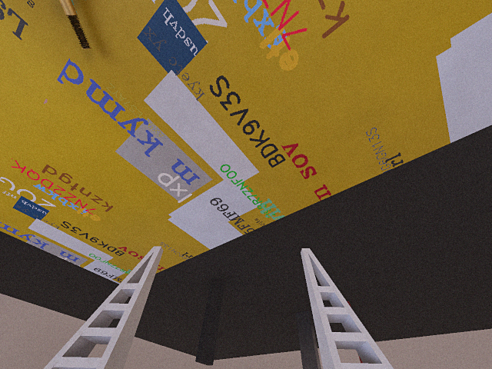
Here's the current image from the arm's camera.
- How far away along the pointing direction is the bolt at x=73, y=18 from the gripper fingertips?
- 13.6 cm.
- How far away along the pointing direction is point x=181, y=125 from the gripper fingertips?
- 14.5 cm.
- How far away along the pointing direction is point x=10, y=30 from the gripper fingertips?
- 15.1 cm.
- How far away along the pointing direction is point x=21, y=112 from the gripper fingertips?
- 15.2 cm.
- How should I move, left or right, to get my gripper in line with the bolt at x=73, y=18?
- Left.
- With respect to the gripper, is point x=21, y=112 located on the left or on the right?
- Left.
